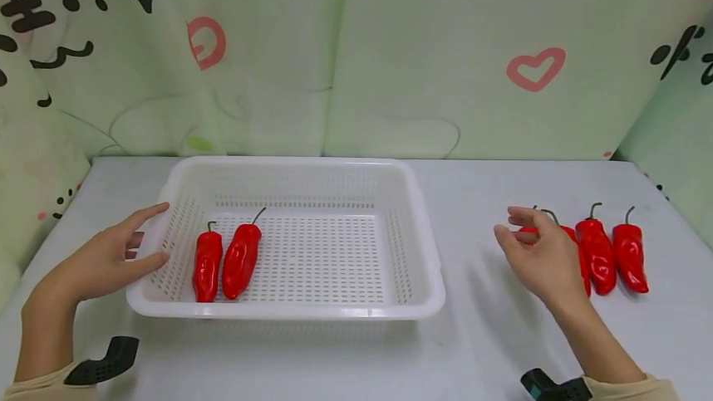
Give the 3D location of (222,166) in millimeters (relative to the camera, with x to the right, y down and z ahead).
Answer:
(-203, -57, 593)

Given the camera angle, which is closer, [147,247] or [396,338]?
[147,247]

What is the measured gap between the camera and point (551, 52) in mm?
628

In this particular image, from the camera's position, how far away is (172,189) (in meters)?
0.533

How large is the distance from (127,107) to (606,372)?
753 millimetres

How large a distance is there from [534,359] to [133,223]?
51.0 centimetres

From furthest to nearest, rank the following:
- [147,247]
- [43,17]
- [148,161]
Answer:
[148,161], [43,17], [147,247]

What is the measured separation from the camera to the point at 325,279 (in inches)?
22.38

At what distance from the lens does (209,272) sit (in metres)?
0.520

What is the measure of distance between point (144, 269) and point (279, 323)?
181 millimetres

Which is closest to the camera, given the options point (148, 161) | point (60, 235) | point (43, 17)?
point (43, 17)

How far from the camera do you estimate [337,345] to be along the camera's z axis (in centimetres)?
51.0

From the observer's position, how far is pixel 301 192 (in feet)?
2.082

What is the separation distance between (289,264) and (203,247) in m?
0.124

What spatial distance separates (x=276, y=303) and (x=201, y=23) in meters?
0.458

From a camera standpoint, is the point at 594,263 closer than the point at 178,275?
No

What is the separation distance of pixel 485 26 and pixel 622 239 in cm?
40.0

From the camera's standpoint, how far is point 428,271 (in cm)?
48.2

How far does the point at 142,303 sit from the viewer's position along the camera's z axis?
0.420 m

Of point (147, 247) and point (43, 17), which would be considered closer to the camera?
point (147, 247)

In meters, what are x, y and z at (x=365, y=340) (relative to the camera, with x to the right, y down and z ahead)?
(0.009, 0.194, 0.521)

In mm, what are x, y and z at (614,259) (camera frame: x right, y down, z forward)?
(364, 92, 624)

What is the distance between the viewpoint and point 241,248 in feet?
1.802
